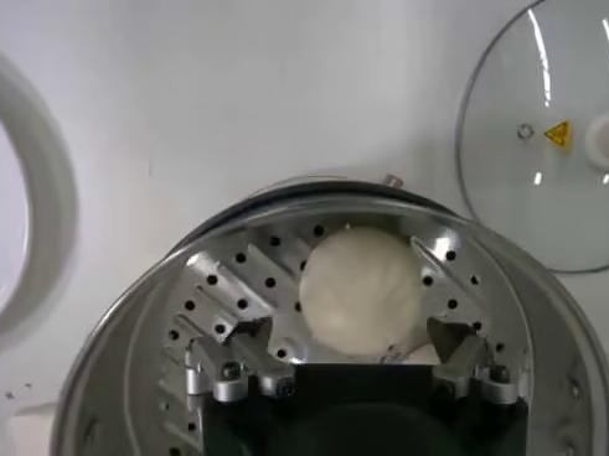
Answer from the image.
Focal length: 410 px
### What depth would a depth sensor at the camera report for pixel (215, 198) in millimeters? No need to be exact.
399 millimetres.

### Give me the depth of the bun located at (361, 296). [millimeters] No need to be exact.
230 millimetres.

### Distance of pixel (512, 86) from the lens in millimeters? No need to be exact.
385 millimetres.

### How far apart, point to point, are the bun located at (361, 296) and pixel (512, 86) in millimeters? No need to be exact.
293 millimetres.

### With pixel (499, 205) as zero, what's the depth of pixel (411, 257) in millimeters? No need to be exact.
-164 millimetres.

